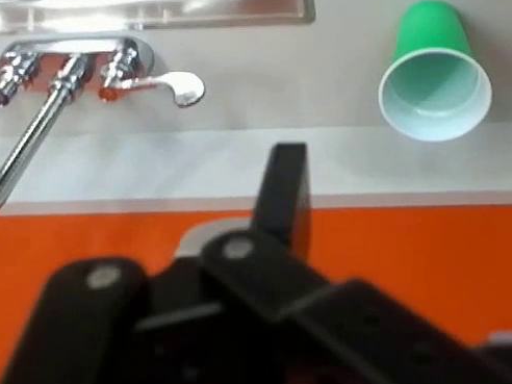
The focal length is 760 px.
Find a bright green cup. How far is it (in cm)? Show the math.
Position in the image: (431, 30)
Edge pixels: (400, 23), (455, 138)
Span in pixels = √((455 - 400)² + (138 - 23)²) = 127 px
Real span ≈ 11.6 cm
Depth = focal length · real span / span in pixels = 760 · 11.6 / 127 = 69.4 cm
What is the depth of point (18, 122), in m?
0.801
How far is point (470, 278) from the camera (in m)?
0.652
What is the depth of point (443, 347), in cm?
8.4
